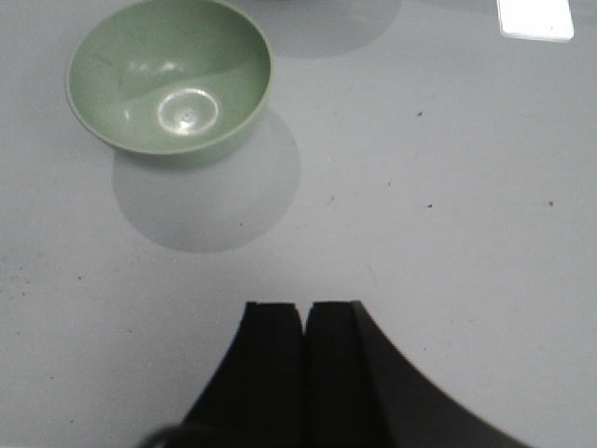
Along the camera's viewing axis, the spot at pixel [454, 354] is 29.2 cm out.
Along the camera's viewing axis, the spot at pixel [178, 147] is 34.7 cm out.
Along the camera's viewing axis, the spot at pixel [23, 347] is 28.4 cm out.
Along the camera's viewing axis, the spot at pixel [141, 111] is 36.0 cm out.
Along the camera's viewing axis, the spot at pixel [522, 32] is 40.7 cm out.
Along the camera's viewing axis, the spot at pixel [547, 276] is 31.6 cm out.
